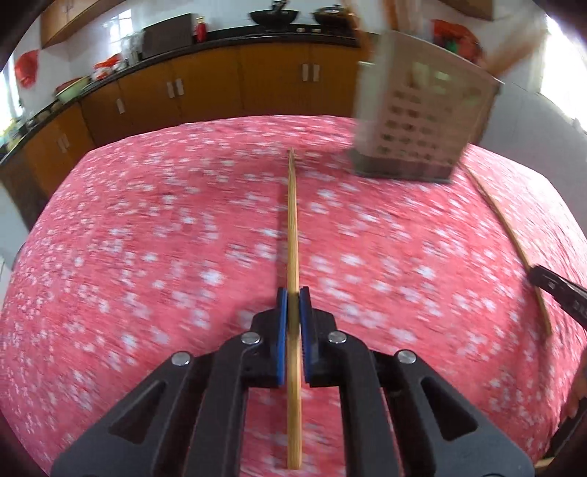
<question>Can you tell if pixel (348, 127) is more than 20 in away from the camera?</question>
<answer>no</answer>
<question>Say the depth of pixel (414, 175). Reply in plain English.</question>
<answer>Pixel (414, 175) is at a depth of 8.1 in.</answer>
<question>farther from camera: pixel (162, 347) or pixel (135, 80)? Reply in plain English.</question>
<answer>Given pixel (162, 347) and pixel (135, 80), the farther one from the lens is pixel (135, 80).</answer>
<question>I wonder if pixel (459, 101) is further away from the camera than pixel (177, 111).</question>
<answer>no</answer>
<question>Find the distance between pixel (177, 111) and pixel (375, 195). Reply in plain English.</question>
<answer>The estimated distance from pixel (375, 195) to pixel (177, 111) is 53.2 in.</answer>
<question>Depth to pixel (375, 195), please. Reply in plain English.</question>
<answer>The camera is separated from pixel (375, 195) by 7.5 in.</answer>
